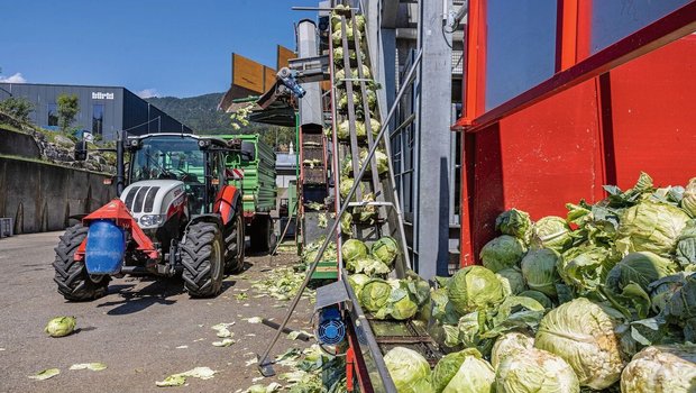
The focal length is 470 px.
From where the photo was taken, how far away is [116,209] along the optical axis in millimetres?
6504

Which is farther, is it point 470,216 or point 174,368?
point 174,368

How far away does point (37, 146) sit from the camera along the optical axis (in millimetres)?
25438

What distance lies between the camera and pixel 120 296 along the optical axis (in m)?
7.60

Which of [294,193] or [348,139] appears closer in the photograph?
[348,139]

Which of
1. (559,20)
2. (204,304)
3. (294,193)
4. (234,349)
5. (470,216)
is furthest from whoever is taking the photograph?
(294,193)

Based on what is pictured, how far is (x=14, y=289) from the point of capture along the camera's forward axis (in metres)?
8.31

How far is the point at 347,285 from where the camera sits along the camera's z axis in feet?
9.95

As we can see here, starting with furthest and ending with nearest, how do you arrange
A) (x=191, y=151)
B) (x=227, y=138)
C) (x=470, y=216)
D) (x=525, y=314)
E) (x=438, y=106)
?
(x=227, y=138) > (x=191, y=151) > (x=438, y=106) > (x=470, y=216) > (x=525, y=314)

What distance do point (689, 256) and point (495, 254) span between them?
1.17 m

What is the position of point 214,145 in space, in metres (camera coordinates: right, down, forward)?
(-2.46, -0.94, 8.77)

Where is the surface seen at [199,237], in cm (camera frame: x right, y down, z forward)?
(-225, 62, 719)

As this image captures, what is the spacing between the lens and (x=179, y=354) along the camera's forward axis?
495 centimetres

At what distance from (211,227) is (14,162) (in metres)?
17.8

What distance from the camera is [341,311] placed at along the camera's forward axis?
2941mm

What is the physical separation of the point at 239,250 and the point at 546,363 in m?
8.43

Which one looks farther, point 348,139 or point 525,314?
point 348,139

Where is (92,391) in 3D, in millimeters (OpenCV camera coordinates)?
(-2184, 1665, 4059)

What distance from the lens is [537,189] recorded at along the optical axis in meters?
3.71

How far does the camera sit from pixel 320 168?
1005 centimetres

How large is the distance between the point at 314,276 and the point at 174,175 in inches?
149

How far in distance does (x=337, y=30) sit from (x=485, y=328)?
7.82 metres

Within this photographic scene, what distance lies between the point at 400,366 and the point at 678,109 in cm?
289
